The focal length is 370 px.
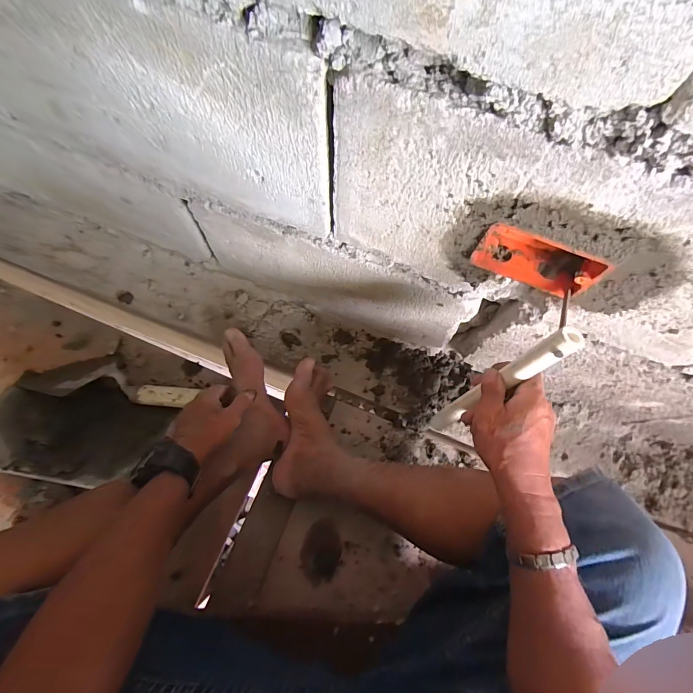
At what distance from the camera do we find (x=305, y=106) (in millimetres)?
275

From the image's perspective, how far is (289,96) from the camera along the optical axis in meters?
0.274

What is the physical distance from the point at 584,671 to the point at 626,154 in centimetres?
34.2

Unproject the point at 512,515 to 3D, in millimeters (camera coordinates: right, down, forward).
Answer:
(139, 141, 311)

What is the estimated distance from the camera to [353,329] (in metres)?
0.660

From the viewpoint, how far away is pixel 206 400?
18.99 inches

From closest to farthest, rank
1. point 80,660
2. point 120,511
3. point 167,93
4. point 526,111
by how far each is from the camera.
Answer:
point 526,111 → point 80,660 → point 167,93 → point 120,511

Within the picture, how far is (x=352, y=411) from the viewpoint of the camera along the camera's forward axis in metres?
0.637

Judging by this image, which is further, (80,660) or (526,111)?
(80,660)

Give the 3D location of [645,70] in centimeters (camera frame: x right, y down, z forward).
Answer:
(14.6, -13.4, 18.2)

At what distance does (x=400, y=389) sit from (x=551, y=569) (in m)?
0.367

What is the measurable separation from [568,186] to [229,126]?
0.278m

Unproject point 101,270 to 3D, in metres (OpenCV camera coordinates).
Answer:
(-0.464, -0.144, 0.707)

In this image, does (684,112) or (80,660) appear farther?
(80,660)

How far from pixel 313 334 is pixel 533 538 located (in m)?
0.453

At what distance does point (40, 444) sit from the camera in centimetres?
55.3

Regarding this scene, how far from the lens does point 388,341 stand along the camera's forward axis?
2.138 ft

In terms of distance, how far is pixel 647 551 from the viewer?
1.070ft

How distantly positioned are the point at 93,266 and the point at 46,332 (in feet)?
0.499

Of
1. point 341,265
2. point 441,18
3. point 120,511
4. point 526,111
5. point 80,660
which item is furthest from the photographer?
point 341,265

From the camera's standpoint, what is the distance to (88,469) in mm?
552

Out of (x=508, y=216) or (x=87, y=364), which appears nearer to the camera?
(x=508, y=216)

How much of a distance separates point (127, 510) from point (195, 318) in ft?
1.262
